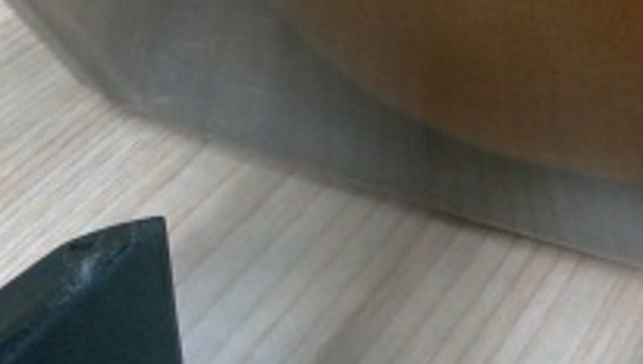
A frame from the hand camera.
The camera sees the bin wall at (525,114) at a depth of 0.093 m.
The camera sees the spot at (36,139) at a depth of 0.157 m.
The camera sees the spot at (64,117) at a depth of 0.159 m.
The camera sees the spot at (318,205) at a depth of 0.140 m.
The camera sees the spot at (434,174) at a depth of 0.130 m.
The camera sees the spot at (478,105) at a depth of 0.095 m.
